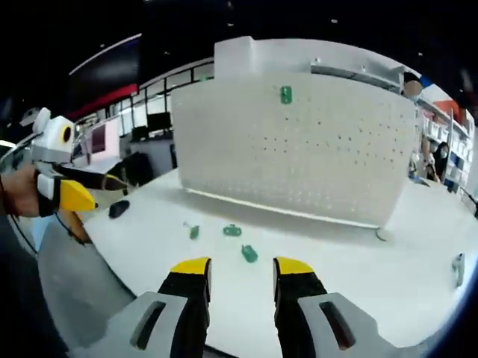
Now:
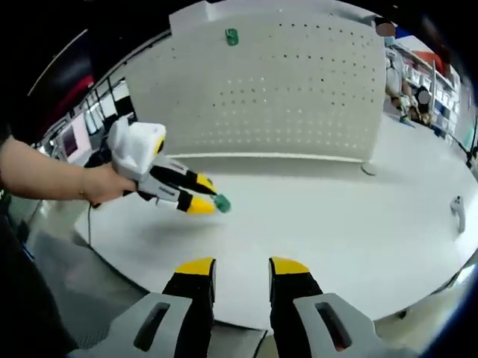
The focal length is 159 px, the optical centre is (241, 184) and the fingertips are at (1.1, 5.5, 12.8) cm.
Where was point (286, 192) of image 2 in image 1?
[301, 250]
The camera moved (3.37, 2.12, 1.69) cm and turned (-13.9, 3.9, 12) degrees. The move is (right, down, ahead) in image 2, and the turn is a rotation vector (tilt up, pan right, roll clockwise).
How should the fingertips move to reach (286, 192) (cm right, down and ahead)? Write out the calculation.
Same point in image 1: (301, 250)
Lens distortion: too large to triangulate
Depth: about 30.8 cm
Right of the camera: about 8.9 cm
Down from the camera: about 1.6 cm
From the fingertips = (right, down, depth) - fingertips = (8.9, 1.6, 30.8) - (1.1, 5.5, 12.8) = (7.8, -3.9, 18.0) cm
Between the fingers? no
